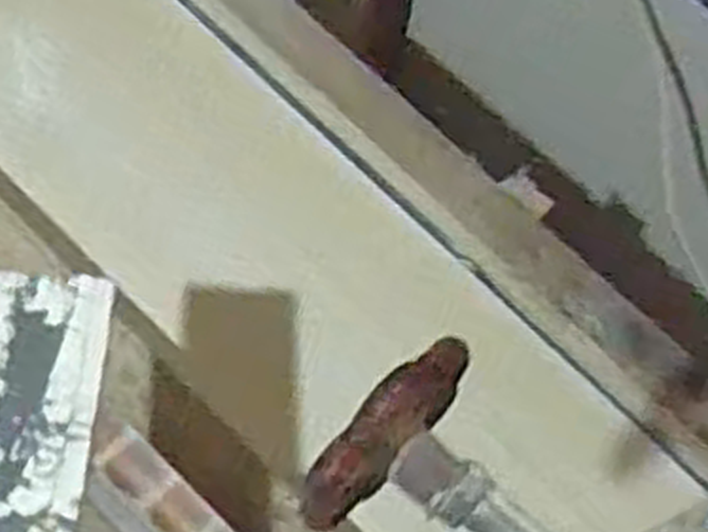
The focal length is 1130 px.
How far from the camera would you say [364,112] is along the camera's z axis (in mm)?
1018

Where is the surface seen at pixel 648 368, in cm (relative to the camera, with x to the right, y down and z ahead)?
(23.0, 8.0, 86.6)

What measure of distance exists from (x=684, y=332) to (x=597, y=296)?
0.169m

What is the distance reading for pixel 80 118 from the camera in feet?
3.520

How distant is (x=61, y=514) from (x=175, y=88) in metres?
0.561

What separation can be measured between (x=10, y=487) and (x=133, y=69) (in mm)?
554

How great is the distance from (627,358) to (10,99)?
0.591 meters

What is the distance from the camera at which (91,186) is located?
42.34 inches

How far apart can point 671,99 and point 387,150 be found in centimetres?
28.9

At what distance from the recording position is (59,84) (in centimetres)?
106.9

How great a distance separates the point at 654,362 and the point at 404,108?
0.318m

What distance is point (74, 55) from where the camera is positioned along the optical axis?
1.068 meters

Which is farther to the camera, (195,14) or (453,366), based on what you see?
(195,14)

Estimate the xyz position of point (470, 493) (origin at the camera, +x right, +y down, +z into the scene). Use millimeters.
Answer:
(47, 91, 445)

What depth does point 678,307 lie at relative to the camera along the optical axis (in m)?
1.010

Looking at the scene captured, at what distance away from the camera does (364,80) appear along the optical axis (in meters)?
1.035

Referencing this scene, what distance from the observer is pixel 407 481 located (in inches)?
17.87

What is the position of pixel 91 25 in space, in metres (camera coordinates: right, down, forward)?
(-0.230, -0.210, 1.065)

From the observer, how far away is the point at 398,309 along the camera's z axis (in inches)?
41.45
